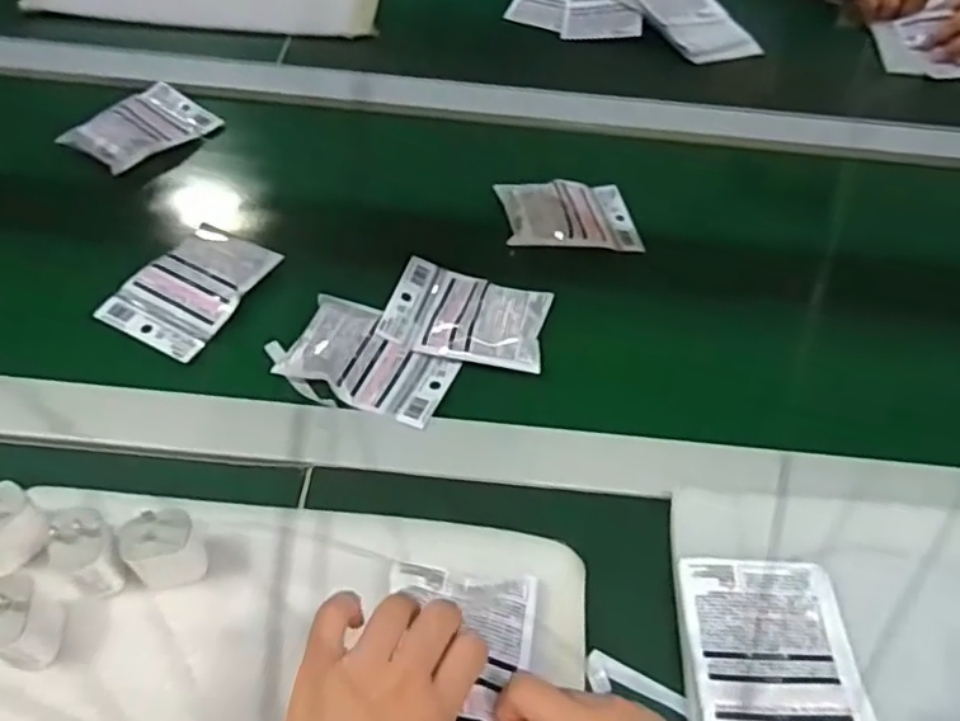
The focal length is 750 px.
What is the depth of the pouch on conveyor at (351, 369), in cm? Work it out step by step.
Endpoints: (303, 330), (433, 414)
Physical span ~ 12.4 cm
Apparent span = sqrt((433 - 303)**2 + (414 - 330)**2) = 155 px
Depth = focal length * physical span / apparent span = 750 * 12.4 / 155 = 60.0 cm
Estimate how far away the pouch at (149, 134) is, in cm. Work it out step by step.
Endpoints: (55, 142), (224, 122)
Physical span ~ 17.4 cm
Apparent span = sqrt((224 - 55)**2 + (142 - 122)**2) = 170 px
Depth = focal length * physical span / apparent span = 750 * 17.4 / 170 = 76.8 cm
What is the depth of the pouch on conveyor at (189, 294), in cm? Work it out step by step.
Endpoints: (93, 316), (284, 257)
Physical span ~ 17.0 cm
Apparent span = sqrt((284 - 93)**2 + (316 - 257)**2) = 200 px
Depth = focal length * physical span / apparent span = 750 * 17.0 / 200 = 63.8 cm
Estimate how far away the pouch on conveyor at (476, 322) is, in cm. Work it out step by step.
Endpoints: (382, 311), (540, 354)
Physical span ~ 14.0 cm
Apparent span = sqrt((540 - 382)**2 + (354 - 311)**2) = 164 px
Depth = focal length * physical span / apparent span = 750 * 14.0 / 164 = 64.0 cm
